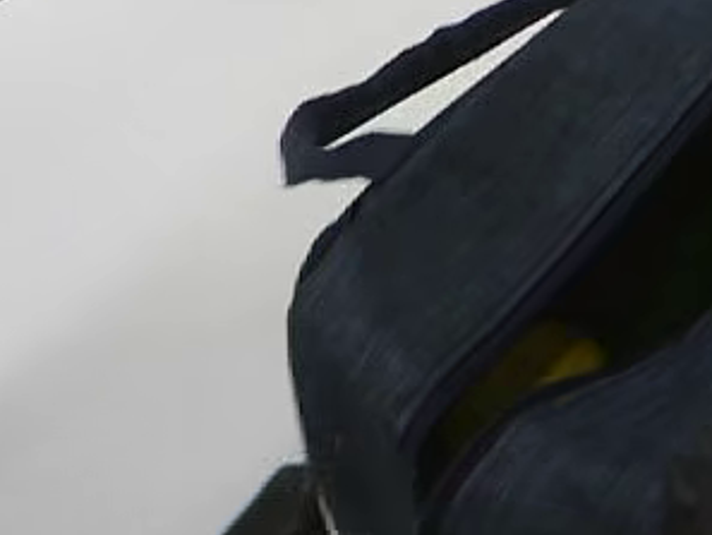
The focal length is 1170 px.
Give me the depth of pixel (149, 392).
~21.4 in
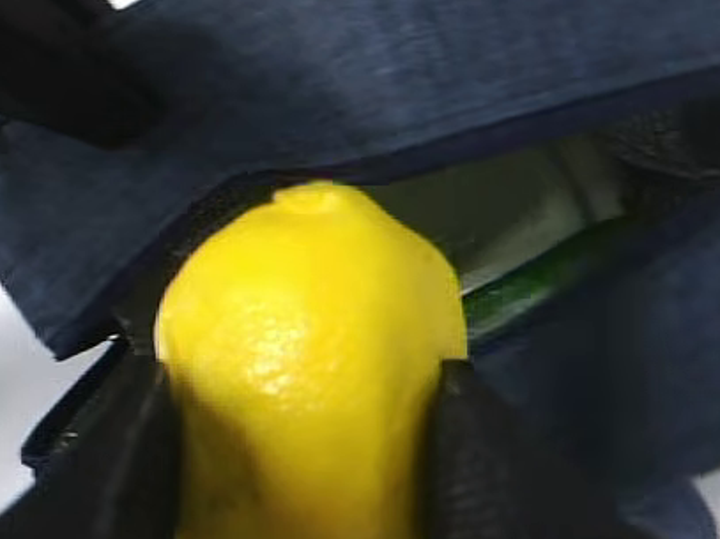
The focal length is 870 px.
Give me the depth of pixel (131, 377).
~4.3 in
